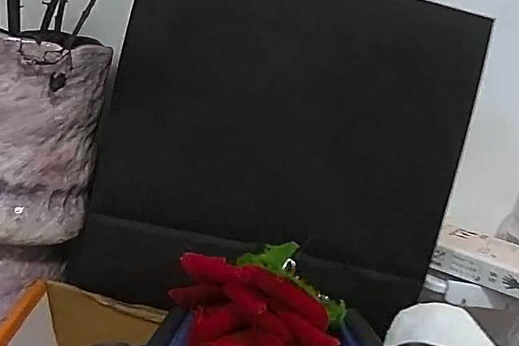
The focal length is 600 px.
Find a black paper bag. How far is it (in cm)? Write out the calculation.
Pixel: (279, 105)
Edges: (107, 108), (450, 191)
Span in pixels = sqrt((450 - 107)^2 + (191 - 108)^2) = 353 px
Physical span ≈ 24.8 cm
Distance = focal length * physical span / span in pixels = 600 * 24.8 / 353 = 42.2 cm
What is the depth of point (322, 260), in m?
0.43
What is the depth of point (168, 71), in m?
0.40
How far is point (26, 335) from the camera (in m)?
0.36
